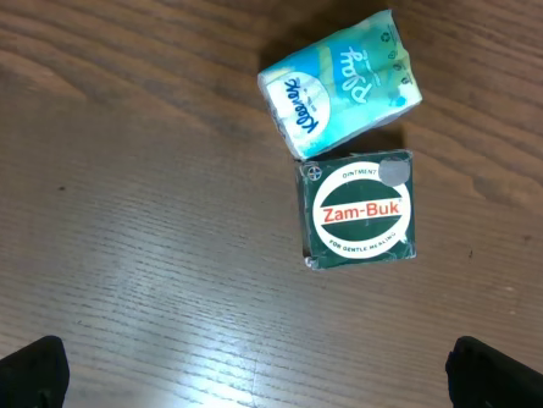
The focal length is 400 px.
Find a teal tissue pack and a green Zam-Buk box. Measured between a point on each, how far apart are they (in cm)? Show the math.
Teal tissue pack: at (339, 87), depth ≈ 20.2 cm
Green Zam-Buk box: at (355, 189), depth ≈ 22.2 cm
Difference in the image plane ≈ 5.2 cm
Depth difference = 22.2 − 20.2 = 2.0 cm
Distance = √(difference in the image plane² + depth difference²) = √(5.2² + 2.0²) = 5.6 cm
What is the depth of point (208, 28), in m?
0.22
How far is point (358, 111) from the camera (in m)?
0.20
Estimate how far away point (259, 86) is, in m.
0.21
